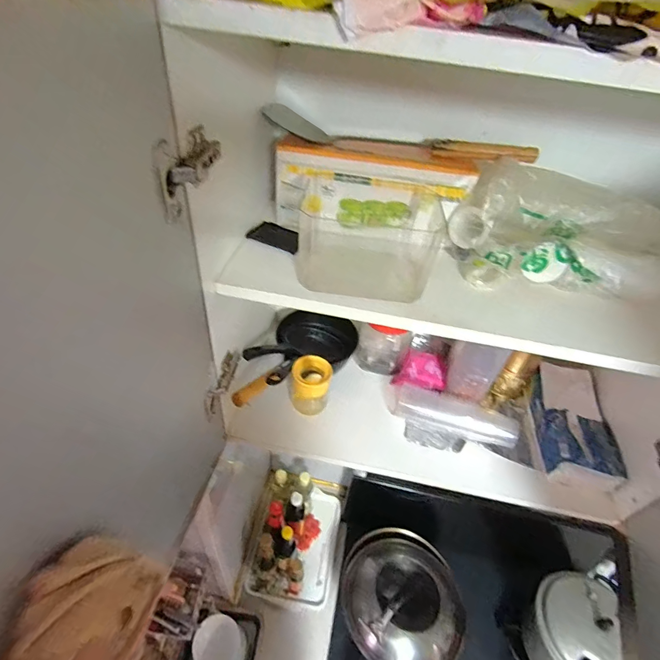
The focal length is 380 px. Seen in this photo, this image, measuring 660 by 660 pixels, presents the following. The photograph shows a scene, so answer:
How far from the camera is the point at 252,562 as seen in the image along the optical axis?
1.174m

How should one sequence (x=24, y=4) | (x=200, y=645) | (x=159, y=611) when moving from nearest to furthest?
(x=24, y=4) → (x=159, y=611) → (x=200, y=645)

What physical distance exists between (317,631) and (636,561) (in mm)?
888

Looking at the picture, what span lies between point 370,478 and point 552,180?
3.137 ft

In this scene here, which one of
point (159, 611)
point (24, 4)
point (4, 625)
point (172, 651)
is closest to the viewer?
point (24, 4)

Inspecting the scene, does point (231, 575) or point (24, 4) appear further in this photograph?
point (231, 575)

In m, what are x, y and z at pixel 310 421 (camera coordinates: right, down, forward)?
(-0.042, 0.193, 0.813)

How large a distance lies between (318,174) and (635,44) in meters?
0.358

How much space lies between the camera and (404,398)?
2.439ft

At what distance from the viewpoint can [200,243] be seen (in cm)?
47.5

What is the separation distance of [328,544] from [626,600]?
0.904 metres

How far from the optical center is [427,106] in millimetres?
680

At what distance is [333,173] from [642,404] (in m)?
0.616

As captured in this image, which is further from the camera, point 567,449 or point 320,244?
point 567,449

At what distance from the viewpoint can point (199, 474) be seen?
1.786ft

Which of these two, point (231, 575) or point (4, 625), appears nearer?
point (4, 625)

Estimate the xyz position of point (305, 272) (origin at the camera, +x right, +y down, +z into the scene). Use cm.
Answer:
(-3.4, -8.2, 54.8)

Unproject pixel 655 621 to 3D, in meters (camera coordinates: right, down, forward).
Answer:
(0.416, 0.372, 0.491)

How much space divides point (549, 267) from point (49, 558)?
0.580 meters

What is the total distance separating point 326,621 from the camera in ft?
3.621

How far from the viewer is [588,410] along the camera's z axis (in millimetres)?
701

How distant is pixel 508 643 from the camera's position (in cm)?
109.6

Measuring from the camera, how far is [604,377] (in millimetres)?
721
